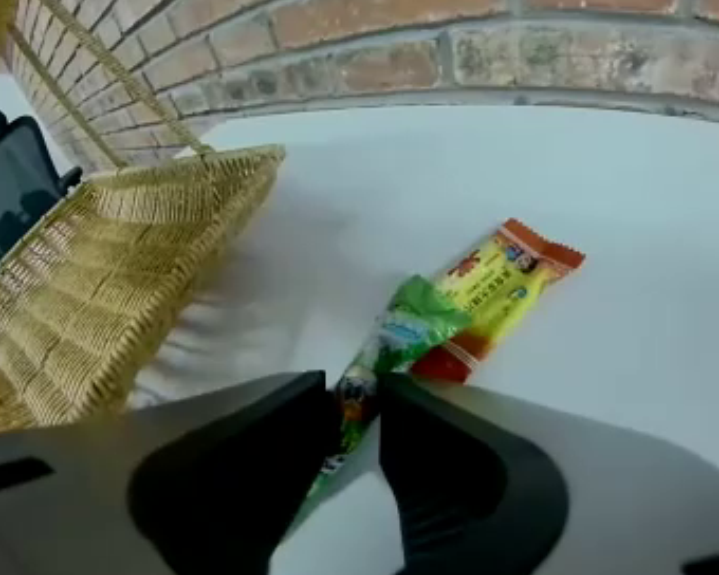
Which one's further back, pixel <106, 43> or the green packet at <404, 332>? pixel <106, 43>
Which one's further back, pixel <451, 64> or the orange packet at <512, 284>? pixel <451, 64>
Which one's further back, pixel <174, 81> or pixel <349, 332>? pixel <174, 81>
